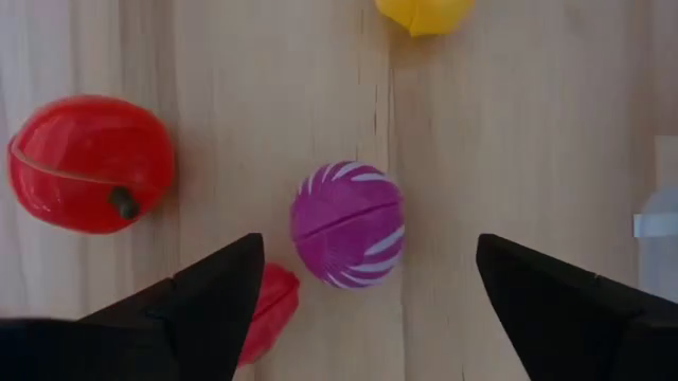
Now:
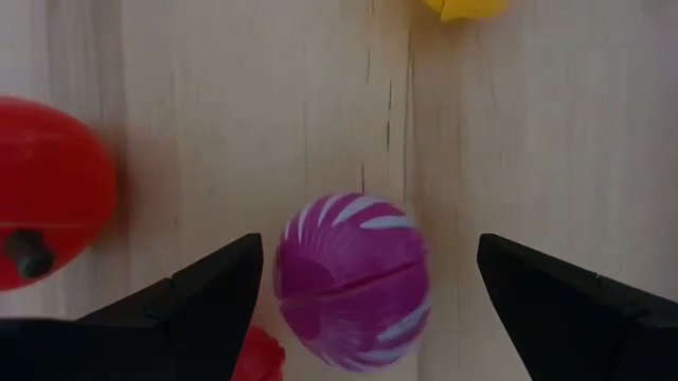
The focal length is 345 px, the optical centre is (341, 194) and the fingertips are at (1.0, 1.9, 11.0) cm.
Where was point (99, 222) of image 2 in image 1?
[164, 189]
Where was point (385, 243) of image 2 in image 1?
[367, 190]
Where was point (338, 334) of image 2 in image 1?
[335, 256]
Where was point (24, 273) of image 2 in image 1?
[124, 215]
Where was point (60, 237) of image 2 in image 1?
[143, 195]
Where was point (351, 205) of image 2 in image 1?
[345, 167]
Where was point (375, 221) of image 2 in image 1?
[361, 176]
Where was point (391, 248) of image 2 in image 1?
[372, 193]
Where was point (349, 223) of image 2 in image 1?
[343, 178]
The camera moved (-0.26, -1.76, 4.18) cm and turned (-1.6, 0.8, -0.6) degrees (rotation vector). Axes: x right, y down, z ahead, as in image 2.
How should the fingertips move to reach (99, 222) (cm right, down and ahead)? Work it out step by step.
Match in image 1: (164, 189)
Lens distortion: small
Without the rotation = (164, 189) rotated by (1.6, -0.8, 0.6) degrees = (158, 177)
Disparity in x = 158 - 99 = 59 px
Pixels from centre = 158 - 341 = -183 px
Depth = (focal length * move right - pixels from centre * move ahead) / disparity = (345 * (-0.26) - (-183) * 4.18) / 59 = (-89.7 - (-764.94)) / 59 = 675.24 / 59 = 11.4 cm
Right of the camera = (x - centre x) * depth / focal length = (99 - 341) * 11.4 / 345 = -8.0 cm
Down from the camera = (y - centre y) * depth / focal length = (222 - 194) * 11.4 / 345 = 0.9 cm
From the fingertips = (right, down, depth) - fingertips = (-8.0, 0.9, 11.4) - (1.0, 1.9, 11.0) = (-9.0, -1.0, 0.4) cm
Is that point where the fingertips would close? no
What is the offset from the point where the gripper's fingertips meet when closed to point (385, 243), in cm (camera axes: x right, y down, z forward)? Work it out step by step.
Match in image 1: (367, 190)
Lens distortion: small
Without the rotation = (367, 190) rotated by (1.6, -0.8, 0.6) degrees = (362, 181)
Disparity in y = 181 - 243 = -62 px
Pixels from centre = 181 - 194 = -13 px
Depth = (focal length * move down - pixels from centre * move ahead) / disparity = (345 * (-1.76) - (-13) * 4.18) / (-62) = (-607.2 - (-54.34)) / (-62) = -552.86 / (-62) = 8.9 cm
Right of the camera = (x - centre x) * depth / focal length = (385 - 341) * 8.9 / 345 = 1.1 cm
Down from the camera = (y - centre y) * depth / focal length = (243 - 194) * 8.9 / 345 = 1.3 cm
From the fingertips = (right, down, depth) - fingertips = (1.1, 1.3, 8.9) - (1.0, 1.9, 11.0) = (0.1, -0.6, -2.1) cm
Is that point where the fingertips would close? maybe
